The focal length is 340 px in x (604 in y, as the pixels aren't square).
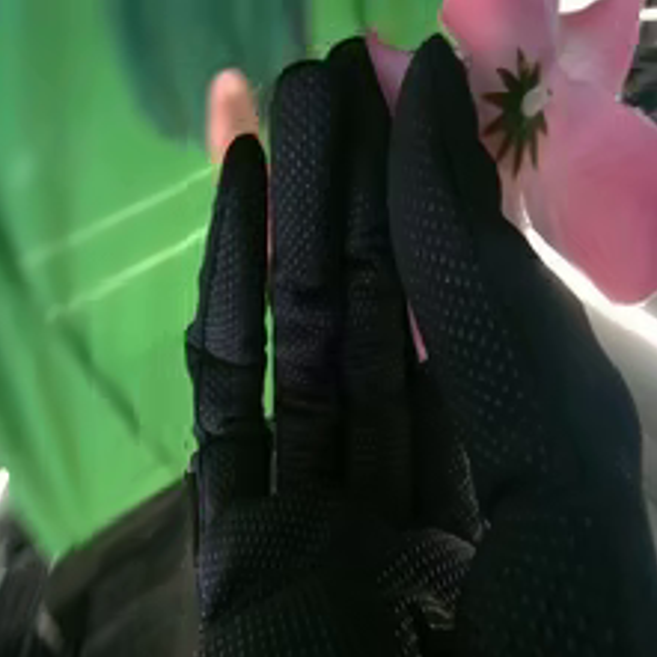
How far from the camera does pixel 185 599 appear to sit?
2041 mm

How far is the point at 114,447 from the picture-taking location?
127.2cm

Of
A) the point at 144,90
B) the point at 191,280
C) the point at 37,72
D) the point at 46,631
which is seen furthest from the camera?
the point at 46,631

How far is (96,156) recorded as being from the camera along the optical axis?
1030mm

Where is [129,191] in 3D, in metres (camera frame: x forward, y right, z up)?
(1.089, -0.645, 0.249)

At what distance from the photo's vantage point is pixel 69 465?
122.8 centimetres

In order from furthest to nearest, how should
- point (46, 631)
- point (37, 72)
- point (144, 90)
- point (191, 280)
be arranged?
point (46, 631)
point (191, 280)
point (37, 72)
point (144, 90)

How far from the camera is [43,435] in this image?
1.168m

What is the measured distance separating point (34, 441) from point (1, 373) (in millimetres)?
163

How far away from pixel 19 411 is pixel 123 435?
0.303m

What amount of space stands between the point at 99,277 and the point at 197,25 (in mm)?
700

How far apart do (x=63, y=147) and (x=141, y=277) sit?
0.979 ft

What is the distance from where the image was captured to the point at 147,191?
1.108m

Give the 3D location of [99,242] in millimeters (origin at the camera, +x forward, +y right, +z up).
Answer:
(1094, -745, 158)

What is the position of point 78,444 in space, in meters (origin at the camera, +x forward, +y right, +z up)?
(1.224, -0.909, -0.237)

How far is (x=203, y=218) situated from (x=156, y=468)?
2.010 feet

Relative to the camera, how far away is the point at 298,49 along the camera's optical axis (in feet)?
2.607

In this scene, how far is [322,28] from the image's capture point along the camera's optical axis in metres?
1.130

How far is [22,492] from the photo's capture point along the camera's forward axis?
46.37 inches

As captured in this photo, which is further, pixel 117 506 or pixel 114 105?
pixel 117 506

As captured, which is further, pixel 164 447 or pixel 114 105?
pixel 164 447

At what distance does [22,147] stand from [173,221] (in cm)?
40.3

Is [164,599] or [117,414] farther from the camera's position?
[164,599]
